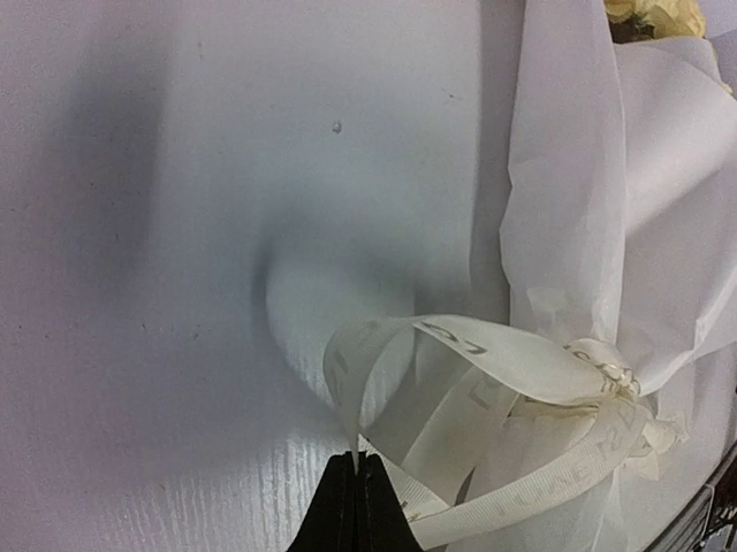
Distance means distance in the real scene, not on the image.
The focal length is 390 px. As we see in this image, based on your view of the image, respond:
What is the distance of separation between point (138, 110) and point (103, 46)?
3.4 cm

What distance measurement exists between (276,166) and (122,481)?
4.84 inches

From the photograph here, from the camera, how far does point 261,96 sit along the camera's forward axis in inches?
5.14

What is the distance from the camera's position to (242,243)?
0.413ft

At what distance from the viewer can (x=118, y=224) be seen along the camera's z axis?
109mm

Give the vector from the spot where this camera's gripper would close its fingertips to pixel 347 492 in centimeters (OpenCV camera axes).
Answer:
(-0.3, -0.4, -2.0)

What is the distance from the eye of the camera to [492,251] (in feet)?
0.553

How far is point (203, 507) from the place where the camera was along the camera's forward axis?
11.3 centimetres

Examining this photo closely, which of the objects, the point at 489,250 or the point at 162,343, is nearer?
the point at 162,343

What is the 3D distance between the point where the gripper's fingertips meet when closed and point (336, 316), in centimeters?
5.7

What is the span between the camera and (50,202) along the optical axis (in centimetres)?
10.0

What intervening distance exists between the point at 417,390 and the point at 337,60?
137mm

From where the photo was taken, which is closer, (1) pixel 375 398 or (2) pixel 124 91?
(2) pixel 124 91

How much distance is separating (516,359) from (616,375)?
3.7 centimetres

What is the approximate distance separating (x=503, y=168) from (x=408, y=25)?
0.270 feet

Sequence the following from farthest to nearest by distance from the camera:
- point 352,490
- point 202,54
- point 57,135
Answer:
point 202,54
point 57,135
point 352,490

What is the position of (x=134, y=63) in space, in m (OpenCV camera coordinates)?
(-0.081, -0.074, 0.112)

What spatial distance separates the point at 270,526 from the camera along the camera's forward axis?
12.2 cm

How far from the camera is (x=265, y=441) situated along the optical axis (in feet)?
0.408

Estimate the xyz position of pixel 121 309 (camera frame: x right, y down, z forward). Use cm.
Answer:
(-7.5, 1.3, 10.9)

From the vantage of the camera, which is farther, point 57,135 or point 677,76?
point 677,76

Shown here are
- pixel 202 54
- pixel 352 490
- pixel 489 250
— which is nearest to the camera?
pixel 352 490

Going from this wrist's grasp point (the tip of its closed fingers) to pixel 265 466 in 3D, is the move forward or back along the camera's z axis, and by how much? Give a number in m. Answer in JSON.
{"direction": "forward", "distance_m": 0.030}

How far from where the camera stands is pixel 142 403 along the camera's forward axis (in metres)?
0.109

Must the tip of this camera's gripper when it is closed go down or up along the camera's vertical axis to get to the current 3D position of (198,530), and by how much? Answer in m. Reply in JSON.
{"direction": "down", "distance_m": 0.042}

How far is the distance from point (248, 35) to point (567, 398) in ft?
0.563

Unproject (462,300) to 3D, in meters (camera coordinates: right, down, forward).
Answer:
(0.043, 0.013, 0.160)
